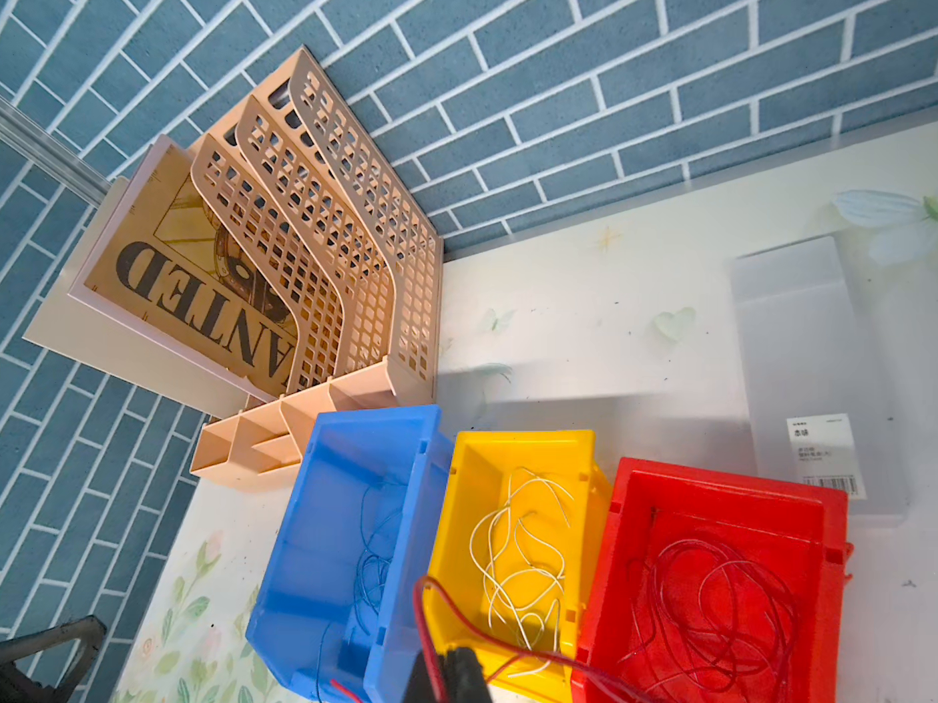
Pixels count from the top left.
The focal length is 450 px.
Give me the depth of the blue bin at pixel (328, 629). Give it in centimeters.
45.3 centimeters.

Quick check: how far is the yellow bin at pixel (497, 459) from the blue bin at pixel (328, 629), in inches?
9.3 inches.

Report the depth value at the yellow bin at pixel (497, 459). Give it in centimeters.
41.4 centimeters.

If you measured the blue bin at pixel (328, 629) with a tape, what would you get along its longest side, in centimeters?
25.4 centimeters.

